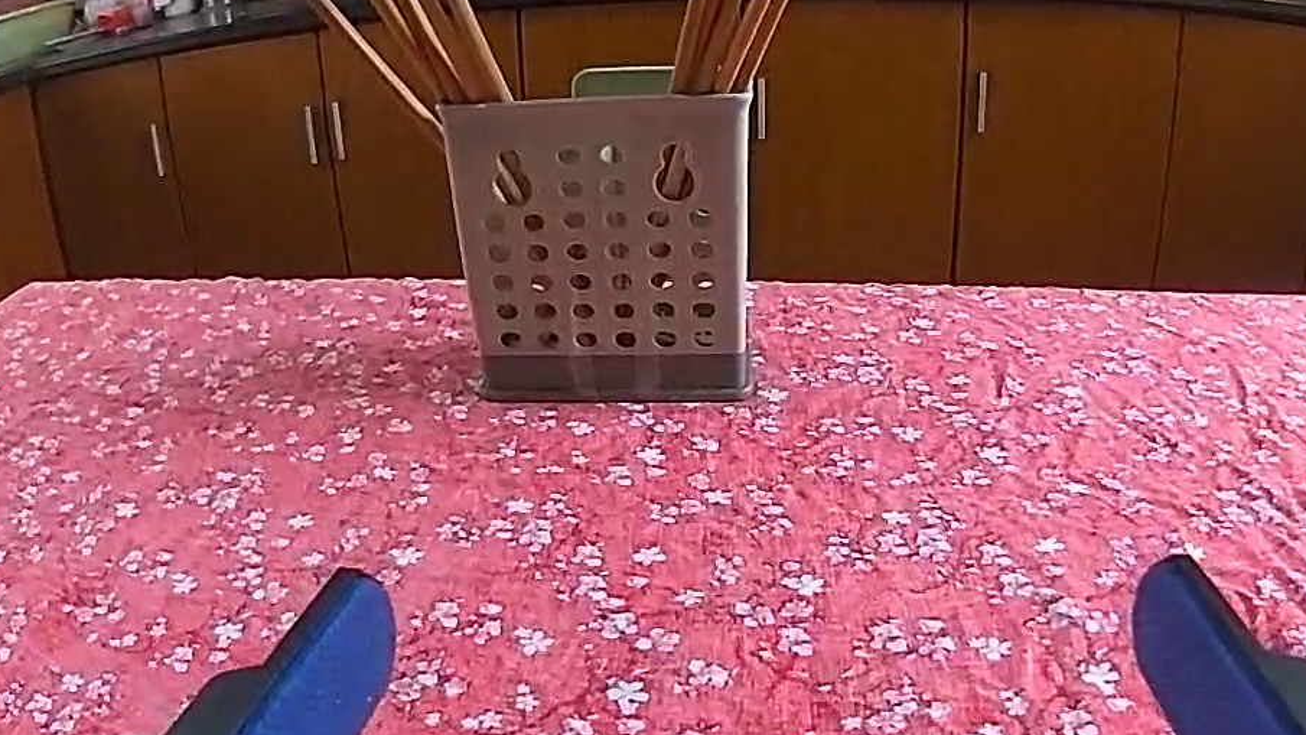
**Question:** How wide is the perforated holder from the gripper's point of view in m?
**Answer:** 0.128 m

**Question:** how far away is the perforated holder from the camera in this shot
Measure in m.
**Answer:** 0.380 m

